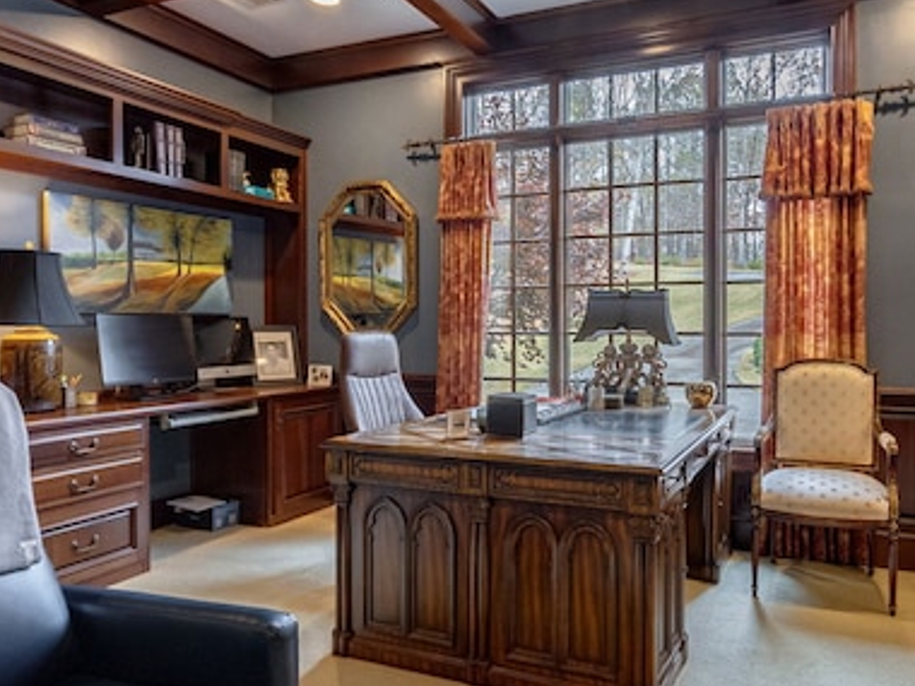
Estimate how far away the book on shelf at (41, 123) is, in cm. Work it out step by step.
Opposite edges: (9, 123), (81, 129)
Actual span ≈ 35.1 cm
Span in pixels = sqrt((81 - 9)^2 + (129 - 123)^2) = 72 px
Focal length ≈ 730 px
Distance from the camera = focal length * actual span / span in pixels = 730 * 35.1 / 72 = 355.9 cm
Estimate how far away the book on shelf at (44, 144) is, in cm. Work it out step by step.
Opposite edges: (11, 141), (86, 147)
Actual span ≈ 36.9 cm
Span in pixels = sqrt((86 - 11)^2 + (147 - 141)^2) = 75 px
Distance from the camera = focal length * actual span / span in pixels = 730 * 36.9 / 75 = 359.2 cm
